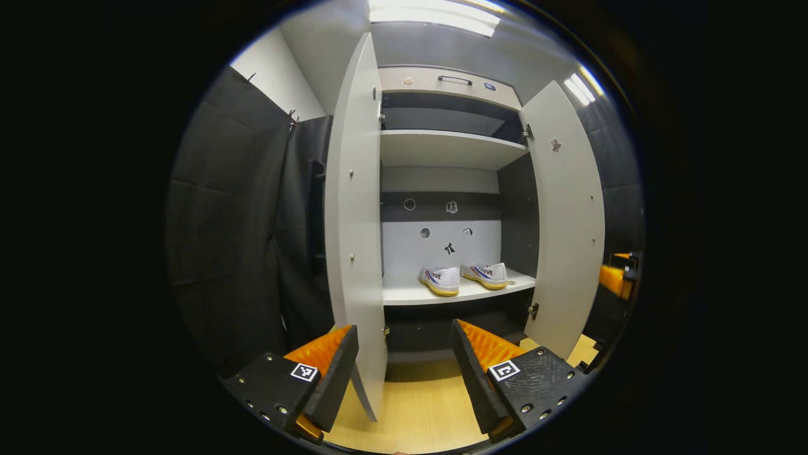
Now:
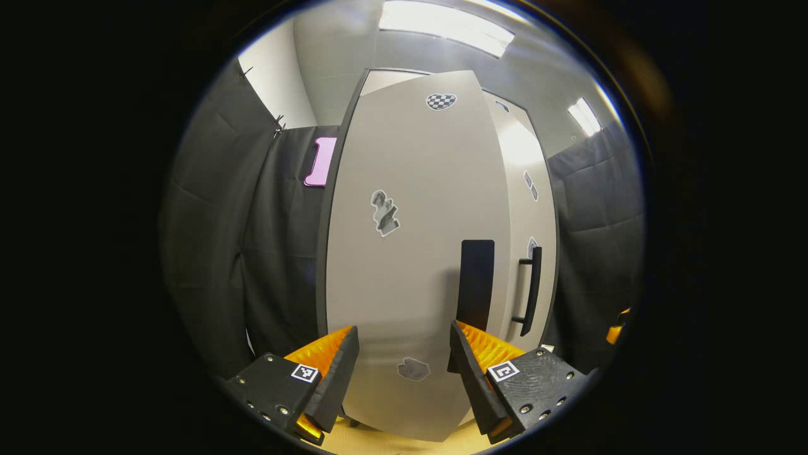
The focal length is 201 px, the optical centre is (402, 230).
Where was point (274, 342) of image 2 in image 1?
[309, 318]
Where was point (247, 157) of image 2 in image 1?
[268, 149]
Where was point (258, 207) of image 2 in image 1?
[286, 193]
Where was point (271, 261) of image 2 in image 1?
[304, 239]
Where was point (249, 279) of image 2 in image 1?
[282, 258]
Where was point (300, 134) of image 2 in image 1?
[316, 124]
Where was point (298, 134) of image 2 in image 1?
[314, 124]
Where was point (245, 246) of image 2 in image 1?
[276, 229]
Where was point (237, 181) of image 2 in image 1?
[262, 172]
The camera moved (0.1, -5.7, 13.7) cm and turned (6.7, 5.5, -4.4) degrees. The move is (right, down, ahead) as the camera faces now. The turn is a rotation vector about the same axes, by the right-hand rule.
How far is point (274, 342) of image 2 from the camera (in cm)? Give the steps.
Same point in image 1: (309, 318)
Lens distortion: too large to triangulate
Depth ≈ 89.0 cm
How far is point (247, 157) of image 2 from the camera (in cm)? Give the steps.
Same point in image 1: (268, 149)
Lens distortion: too large to triangulate
Depth ≈ 93.1 cm
